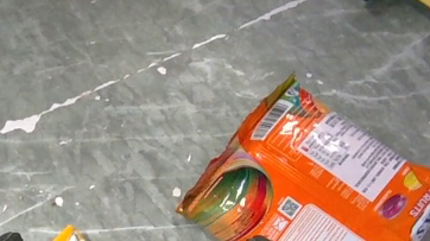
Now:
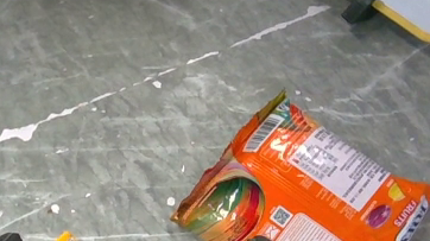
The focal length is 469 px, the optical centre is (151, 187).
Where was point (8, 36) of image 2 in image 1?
[10, 24]
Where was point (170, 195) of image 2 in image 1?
[175, 185]
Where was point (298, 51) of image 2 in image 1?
[310, 31]
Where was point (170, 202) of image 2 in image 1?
[175, 193]
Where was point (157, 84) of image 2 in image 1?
[162, 71]
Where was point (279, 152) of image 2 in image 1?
[288, 140]
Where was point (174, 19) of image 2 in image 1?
[179, 1]
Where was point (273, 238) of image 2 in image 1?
[281, 230]
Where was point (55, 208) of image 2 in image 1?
[59, 201]
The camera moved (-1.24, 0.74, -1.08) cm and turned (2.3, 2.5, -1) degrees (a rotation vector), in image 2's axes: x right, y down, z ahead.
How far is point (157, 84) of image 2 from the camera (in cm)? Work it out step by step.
Match in image 1: (162, 71)
Lens distortion: small
Without the rotation = (162, 71) rotated by (-2.3, -2.5, 1) degrees = (143, 91)
Parallax in x = 143 - 157 = -14 px
Pixels from centre = 143 - 151 = -8 px
Depth = (focal length × move right - pixels from centre × move ahead) / parallax = (469 × (-1.24) - (-8) × (-1.08)) / (-14) = (-581.56 - 8.64) / (-14) = -590.2 / (-14) = 42.2 cm
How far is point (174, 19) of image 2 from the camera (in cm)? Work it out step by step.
Match in image 1: (179, 1)
Lens distortion: small
Without the rotation = (179, 1) rotated by (-2.3, -2.5, 1) degrees = (161, 23)
Parallax in x = 161 - 174 = -13 px
Pixels from centre = 161 - 151 = 10 px
Depth = (focal length × move right - pixels from centre × move ahead) / parallax = (469 × (-1.24) - 10 × (-1.08)) / (-13) = (-581.56 - (-10.8)) / (-13) = -570.76 / (-13) = 43.9 cm
